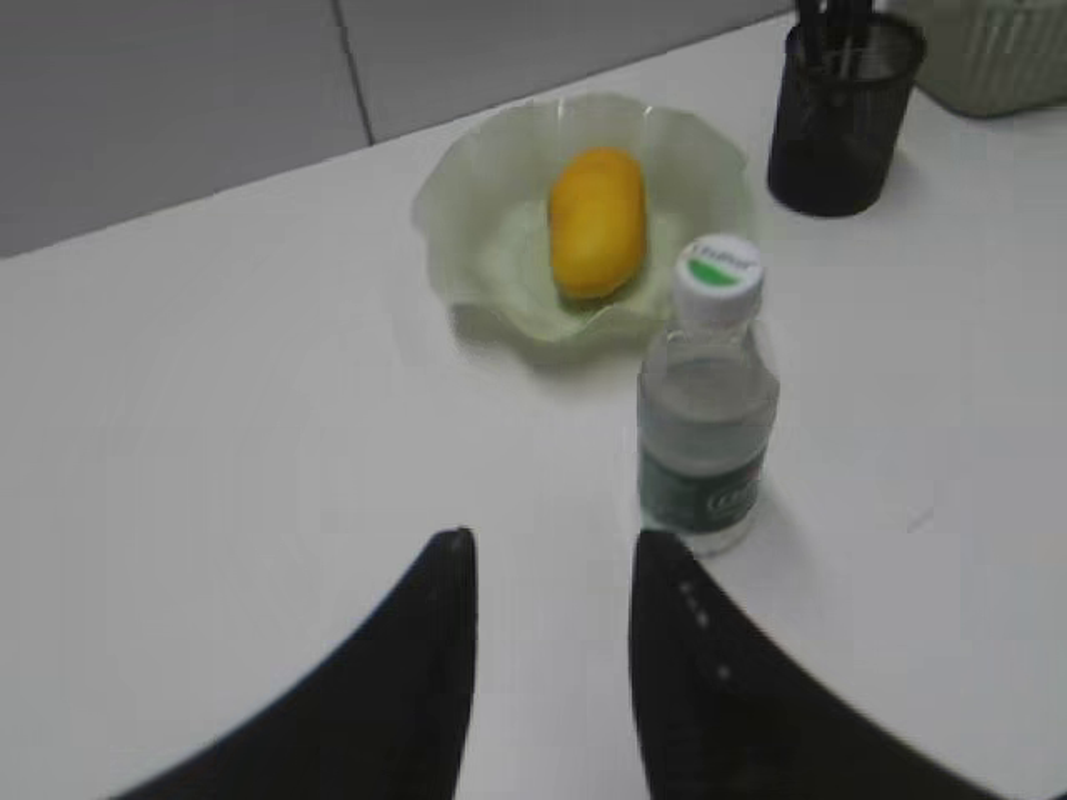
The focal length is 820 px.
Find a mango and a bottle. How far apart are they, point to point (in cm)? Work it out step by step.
Mango: pixel (597, 195), depth ≈ 50.6 cm
Bottle: pixel (709, 384), depth ≈ 31.6 cm
Gap in the image plane ≈ 11.6 cm
Depth gap = 50.6 - 31.6 = 19.0 cm
Total distance = √(gap in the image plane² + depth gap²) = √(11.6² + 19.0²) = 22.3 cm
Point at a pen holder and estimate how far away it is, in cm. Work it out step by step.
Pixel: (842, 107)
Opposite edges: (832, 216), (856, 37)
Span in the image = √((856 - 832)² + (216 - 37)²) = 181 px
Physical span ≈ 11.2 cm
Distance from the camera = focal length × physical span / span in the image = 820 × 11.2 / 181 = 50.7 cm
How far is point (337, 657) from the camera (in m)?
0.084
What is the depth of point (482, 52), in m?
0.640
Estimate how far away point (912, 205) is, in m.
0.547
